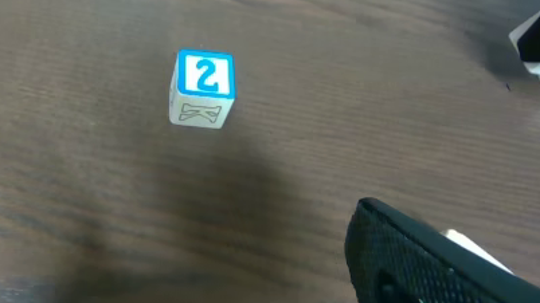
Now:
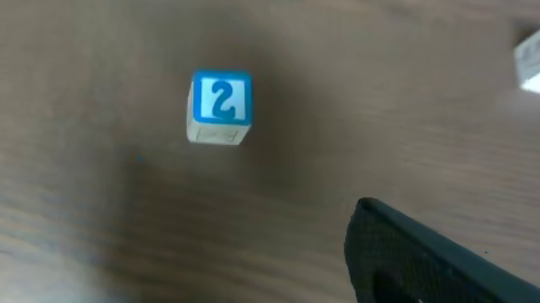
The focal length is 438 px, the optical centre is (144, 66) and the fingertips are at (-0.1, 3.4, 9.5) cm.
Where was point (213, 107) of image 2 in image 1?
[198, 82]
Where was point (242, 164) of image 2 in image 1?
[223, 145]
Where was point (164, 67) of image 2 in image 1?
[146, 58]
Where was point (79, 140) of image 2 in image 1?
[60, 119]
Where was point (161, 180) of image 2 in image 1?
[142, 159]
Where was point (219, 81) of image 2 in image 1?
[203, 59]
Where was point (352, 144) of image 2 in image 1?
[331, 131]
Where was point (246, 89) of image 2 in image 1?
[229, 67]
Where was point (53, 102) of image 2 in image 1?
[35, 84]
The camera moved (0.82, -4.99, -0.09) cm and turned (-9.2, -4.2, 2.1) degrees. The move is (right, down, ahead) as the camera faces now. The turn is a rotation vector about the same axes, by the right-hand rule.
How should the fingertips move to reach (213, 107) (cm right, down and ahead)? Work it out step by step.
Match in image 1: (198, 82)
Lens distortion: small
Corrected for the turn = (198, 82) rotated by (9.2, 4.2, -2.1) degrees = (231, 8)
Shift in y = 8 - 107 = -99 px
Pixels from centre = 8 - 66 = -58 px
Depth = (focal length × move down - pixels from centre × move ahead) / shift = (438 × (-4.99) - (-58) × (-0.09)) / (-99) = (-2185.62 - 5.22) / (-99) = -2190.84 / (-99) = 22.1 cm
Right of the camera = (x - centre x) × depth / focal length = (213 - 144) × 22.1 / 438 = 3.5 cm
Down from the camera = (y - centre y) × depth / focal length = (107 - 66) × 22.1 / 438 = 2.1 cm
Offset = (right, down, depth) - fingertips = (3.5, 2.1, 22.1) - (-0.1, 3.4, 9.5) = (3.6, -1.3, 12.6) cm
Is that point where the fingertips would close? no
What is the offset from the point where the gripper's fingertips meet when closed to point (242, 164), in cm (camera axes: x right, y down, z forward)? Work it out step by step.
Match in image 1: (223, 145)
Lens distortion: small
Corrected for the turn = (223, 145) rotated by (9.2, 4.2, -2.1) degrees = (257, 71)
Shift in y = 71 - 164 = -93 px
Pixels from centre = 71 - 66 = 5 px
Depth = (focal length × move down - pixels from centre × move ahead) / shift = (438 × (-4.99) - 5 × (-0.09)) / (-93) = (-2185.62 - (-0.45)) / (-93) = -2185.17 / (-93) = 23.5 cm
Right of the camera = (x - centre x) × depth / focal length = (242 - 144) × 23.5 / 438 = 5.3 cm
Down from the camera = (y - centre y) × depth / focal length = (164 - 66) × 23.5 / 438 = 5.3 cm
Offset = (right, down, depth) - fingertips = (5.3, 5.3, 23.5) - (-0.1, 3.4, 9.5) = (5.4, 1.9, 14.0) cm
Is that point where the fingertips would close? no
